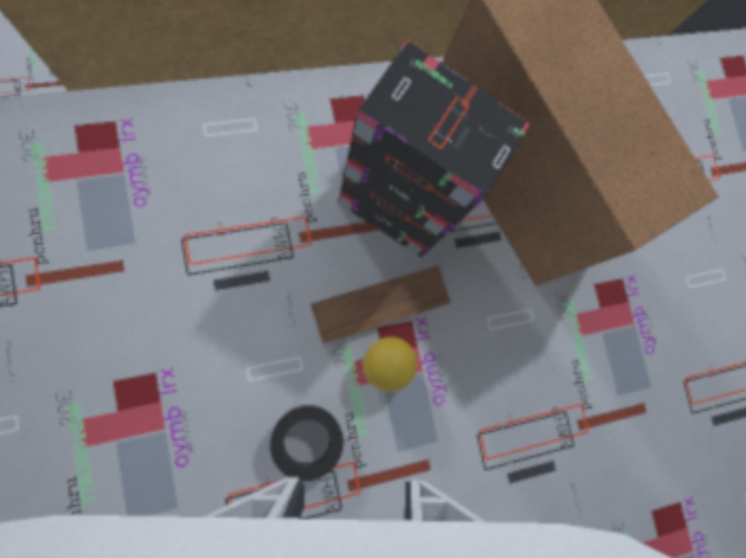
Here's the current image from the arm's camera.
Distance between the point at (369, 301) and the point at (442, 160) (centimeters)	15.3
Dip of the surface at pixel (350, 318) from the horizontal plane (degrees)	0
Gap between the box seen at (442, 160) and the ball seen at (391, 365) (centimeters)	7.0
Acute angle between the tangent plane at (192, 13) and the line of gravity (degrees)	0
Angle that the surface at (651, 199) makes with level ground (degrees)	0
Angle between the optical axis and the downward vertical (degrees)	12
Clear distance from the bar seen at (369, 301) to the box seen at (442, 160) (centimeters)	1.0
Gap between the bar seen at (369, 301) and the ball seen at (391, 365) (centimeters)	1.2
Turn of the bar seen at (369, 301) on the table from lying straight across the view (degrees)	18
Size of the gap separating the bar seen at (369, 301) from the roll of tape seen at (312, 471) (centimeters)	4.5
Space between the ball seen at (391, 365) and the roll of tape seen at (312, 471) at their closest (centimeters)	3.5
